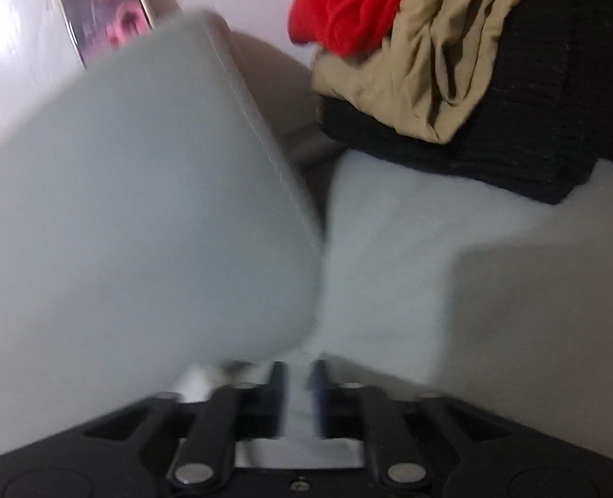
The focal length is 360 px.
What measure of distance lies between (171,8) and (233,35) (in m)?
0.074

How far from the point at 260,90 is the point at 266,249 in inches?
7.16

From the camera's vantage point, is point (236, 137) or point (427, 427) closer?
point (427, 427)

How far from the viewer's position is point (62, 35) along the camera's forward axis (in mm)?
275

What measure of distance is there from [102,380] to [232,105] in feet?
0.700

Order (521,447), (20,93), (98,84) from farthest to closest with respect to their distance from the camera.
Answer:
(20,93) > (98,84) > (521,447)

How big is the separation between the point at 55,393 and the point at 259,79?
33.2 centimetres

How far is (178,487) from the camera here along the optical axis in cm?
4.7

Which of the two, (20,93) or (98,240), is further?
(20,93)

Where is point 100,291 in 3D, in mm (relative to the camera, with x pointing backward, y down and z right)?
(-225, 27, -144)

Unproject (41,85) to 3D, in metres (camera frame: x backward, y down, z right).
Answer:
(-0.294, -0.191, -0.290)

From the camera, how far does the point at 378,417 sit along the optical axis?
0.242ft

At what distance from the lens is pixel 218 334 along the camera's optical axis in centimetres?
22.2

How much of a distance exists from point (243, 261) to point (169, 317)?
0.063 meters

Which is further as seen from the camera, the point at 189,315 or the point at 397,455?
the point at 189,315

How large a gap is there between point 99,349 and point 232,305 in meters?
0.108

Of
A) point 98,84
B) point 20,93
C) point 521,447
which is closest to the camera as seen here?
point 521,447

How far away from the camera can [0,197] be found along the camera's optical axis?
21.6 cm

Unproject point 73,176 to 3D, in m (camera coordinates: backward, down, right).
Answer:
(-0.217, -0.056, -0.164)

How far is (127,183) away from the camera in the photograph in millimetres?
221

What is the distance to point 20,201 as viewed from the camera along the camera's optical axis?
217 millimetres

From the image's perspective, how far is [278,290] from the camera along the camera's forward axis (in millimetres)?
226

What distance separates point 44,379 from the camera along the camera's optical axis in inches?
8.92
